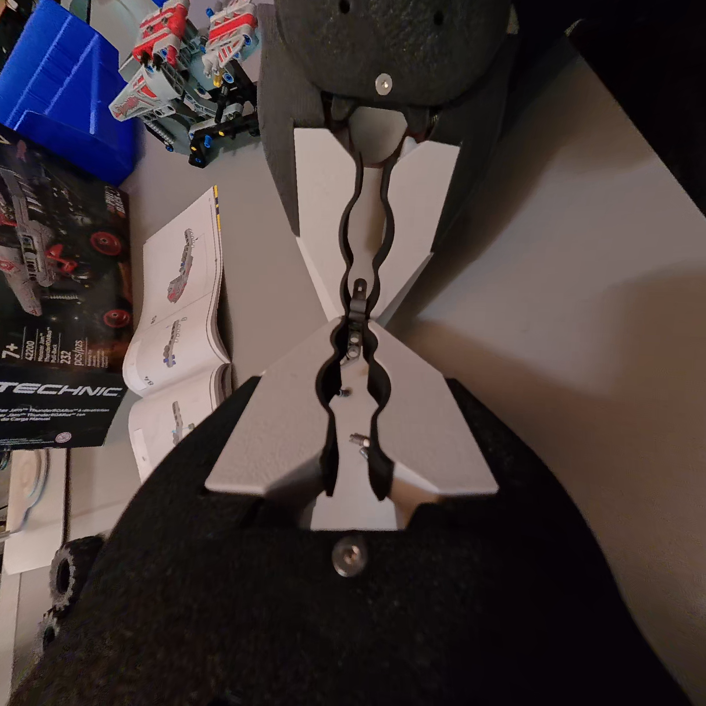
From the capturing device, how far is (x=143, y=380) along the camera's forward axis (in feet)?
0.927

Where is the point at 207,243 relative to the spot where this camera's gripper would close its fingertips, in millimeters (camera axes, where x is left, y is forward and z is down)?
(145, 143, -94)

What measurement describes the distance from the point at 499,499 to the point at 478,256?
14.2 centimetres

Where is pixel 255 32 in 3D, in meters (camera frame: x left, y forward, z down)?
(0.072, 0.219, -0.237)

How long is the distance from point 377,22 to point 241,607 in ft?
0.507

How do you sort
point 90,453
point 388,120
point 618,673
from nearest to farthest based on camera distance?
1. point 618,673
2. point 388,120
3. point 90,453

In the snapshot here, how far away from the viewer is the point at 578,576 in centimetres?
5.1

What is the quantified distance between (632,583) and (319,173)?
0.682 feet

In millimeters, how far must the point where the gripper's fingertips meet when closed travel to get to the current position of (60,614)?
382

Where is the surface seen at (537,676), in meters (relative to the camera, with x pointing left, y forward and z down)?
(-0.024, 0.038, 0.042)

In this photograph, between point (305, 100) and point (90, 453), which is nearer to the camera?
point (305, 100)

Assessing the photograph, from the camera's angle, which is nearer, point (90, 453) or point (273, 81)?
point (273, 81)

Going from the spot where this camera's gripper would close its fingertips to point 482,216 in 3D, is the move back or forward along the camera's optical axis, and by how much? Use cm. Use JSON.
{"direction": "forward", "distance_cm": 1.8}

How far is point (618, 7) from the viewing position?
0.149 m

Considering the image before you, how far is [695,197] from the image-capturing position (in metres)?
0.140

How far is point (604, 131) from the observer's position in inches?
5.85

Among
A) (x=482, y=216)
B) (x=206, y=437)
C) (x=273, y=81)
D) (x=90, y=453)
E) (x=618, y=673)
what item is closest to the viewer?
(x=618, y=673)

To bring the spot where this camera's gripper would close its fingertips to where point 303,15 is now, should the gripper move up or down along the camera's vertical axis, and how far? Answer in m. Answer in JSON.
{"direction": "up", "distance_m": 0.093}

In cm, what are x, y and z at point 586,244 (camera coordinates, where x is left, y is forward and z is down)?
(-11.4, 14.5, -5.3)

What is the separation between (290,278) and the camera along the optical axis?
0.235 metres

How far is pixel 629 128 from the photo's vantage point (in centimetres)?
14.4

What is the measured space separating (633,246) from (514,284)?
0.049 metres

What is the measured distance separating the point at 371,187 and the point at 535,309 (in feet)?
0.457

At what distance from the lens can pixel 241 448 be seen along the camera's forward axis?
0.240 ft

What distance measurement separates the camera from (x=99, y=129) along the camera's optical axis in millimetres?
358

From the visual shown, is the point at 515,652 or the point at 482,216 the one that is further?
the point at 482,216

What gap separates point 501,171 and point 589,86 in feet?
0.179
